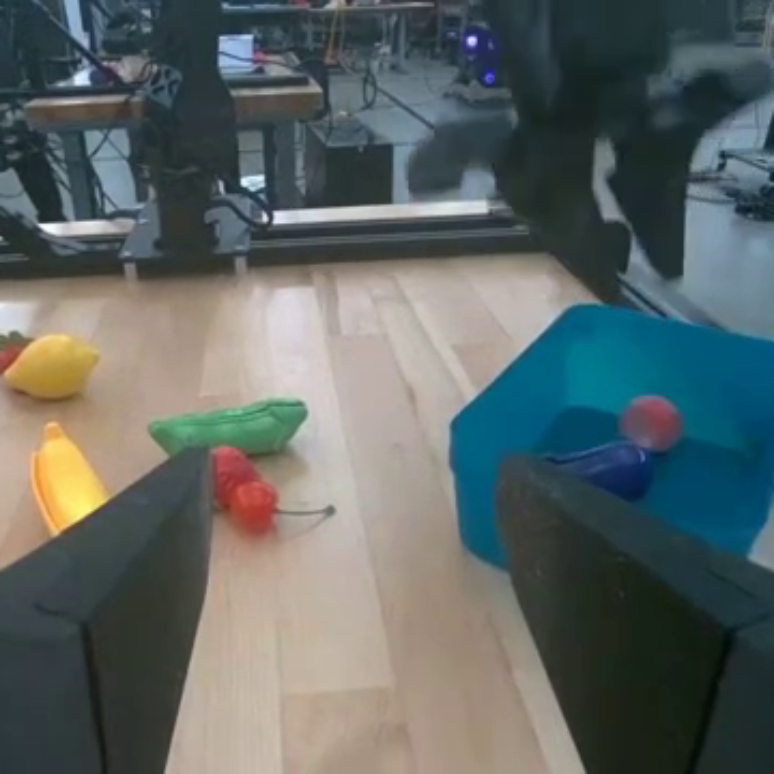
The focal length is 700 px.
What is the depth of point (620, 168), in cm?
35.2
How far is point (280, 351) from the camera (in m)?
0.542
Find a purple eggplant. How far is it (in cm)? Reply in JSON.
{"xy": [611, 465], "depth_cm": 35.2}
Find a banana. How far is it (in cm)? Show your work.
Pixel: (65, 484)
Endpoints: (34, 491), (85, 458)
Span in the image = √((85 − 34)² + (491 − 458)²) = 61 px
True span ≈ 3.0 cm
Depth = focal length × true span ÷ span in the image = 700 × 3.0 ÷ 61 = 34.4 cm
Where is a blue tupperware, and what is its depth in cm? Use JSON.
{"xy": [611, 355], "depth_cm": 43.3}
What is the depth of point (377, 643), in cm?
30.3
